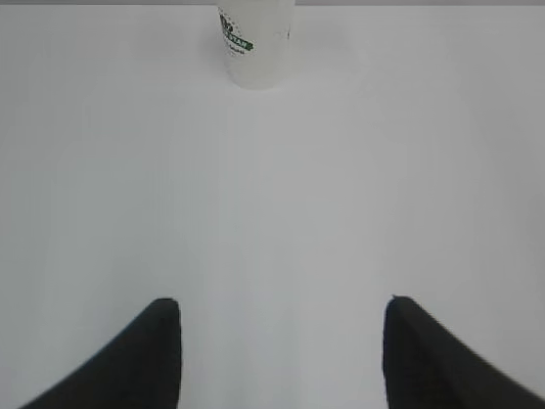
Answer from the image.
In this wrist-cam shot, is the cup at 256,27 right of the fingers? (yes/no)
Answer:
no
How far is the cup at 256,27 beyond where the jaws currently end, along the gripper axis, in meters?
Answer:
0.398
